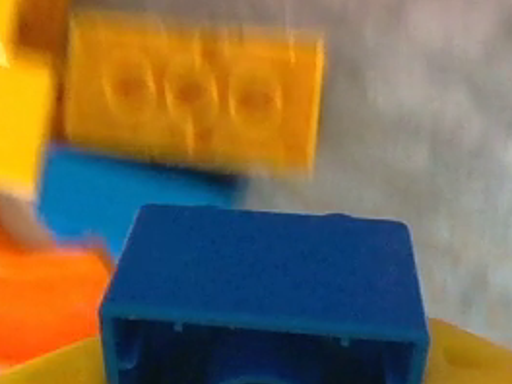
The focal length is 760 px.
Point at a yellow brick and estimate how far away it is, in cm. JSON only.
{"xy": [196, 96], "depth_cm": 19.0}
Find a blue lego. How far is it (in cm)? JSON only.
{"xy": [266, 336], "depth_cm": 8.3}
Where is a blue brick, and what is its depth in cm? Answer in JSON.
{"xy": [94, 192], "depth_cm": 18.6}
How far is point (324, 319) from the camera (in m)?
0.076
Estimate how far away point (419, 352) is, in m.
0.073
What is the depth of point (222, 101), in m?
0.189
